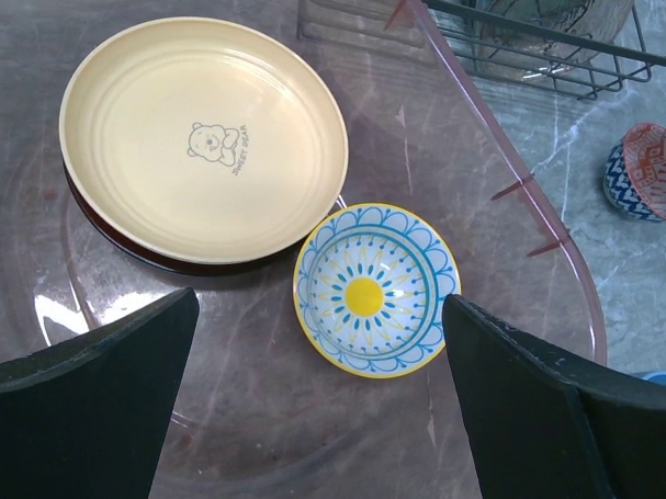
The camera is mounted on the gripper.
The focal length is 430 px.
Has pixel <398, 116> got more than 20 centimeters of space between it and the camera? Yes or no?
Yes.
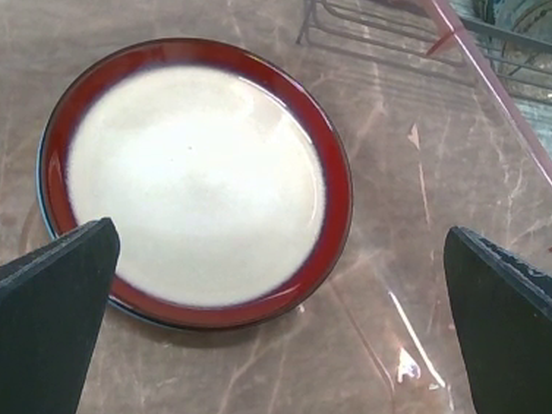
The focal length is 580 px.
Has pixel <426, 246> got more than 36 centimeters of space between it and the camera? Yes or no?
Yes.
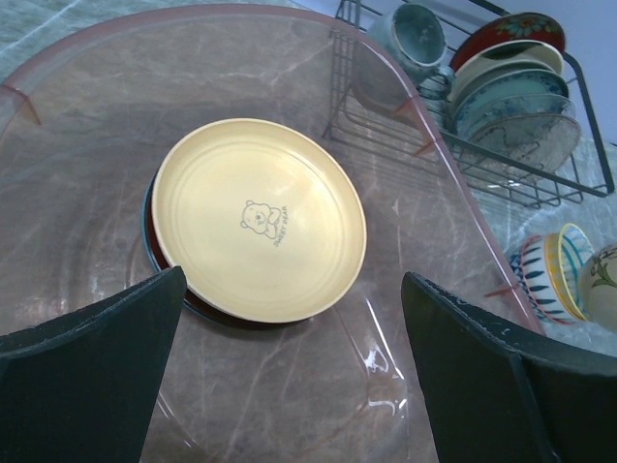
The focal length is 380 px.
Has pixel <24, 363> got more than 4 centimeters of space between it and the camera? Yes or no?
Yes.
